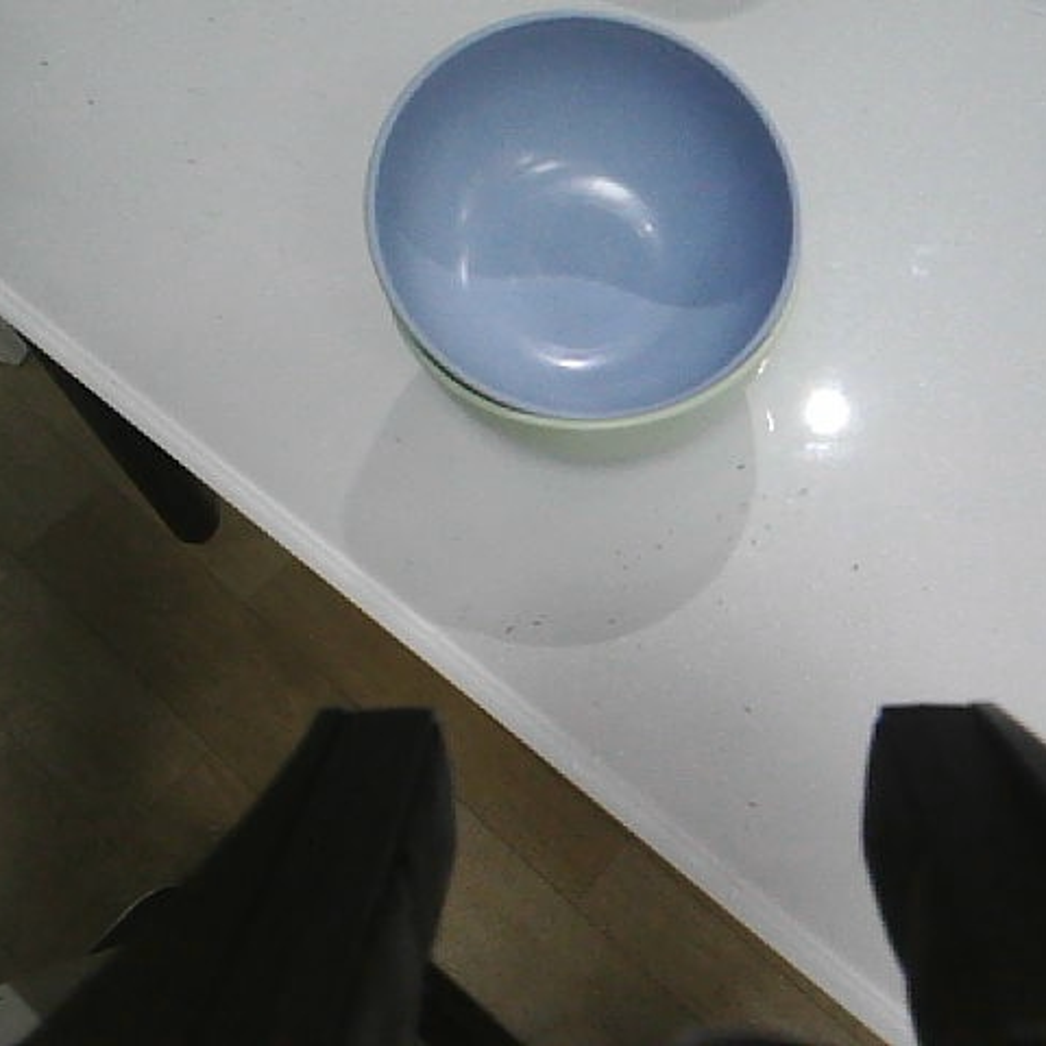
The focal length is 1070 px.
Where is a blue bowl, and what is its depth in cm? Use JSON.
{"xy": [580, 201], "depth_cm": 39.1}
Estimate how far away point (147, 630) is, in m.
1.222
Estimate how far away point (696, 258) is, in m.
0.380
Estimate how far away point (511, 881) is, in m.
1.071
